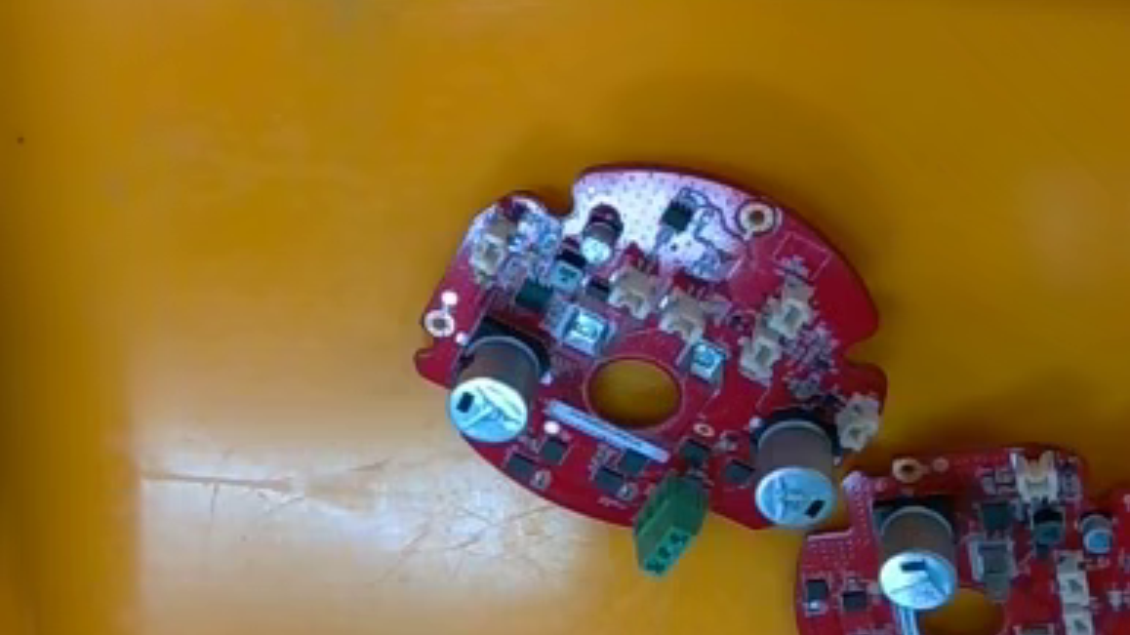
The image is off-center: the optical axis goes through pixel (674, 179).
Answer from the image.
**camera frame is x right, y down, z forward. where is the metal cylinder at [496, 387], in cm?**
(-3.4, 4.0, 22.1)

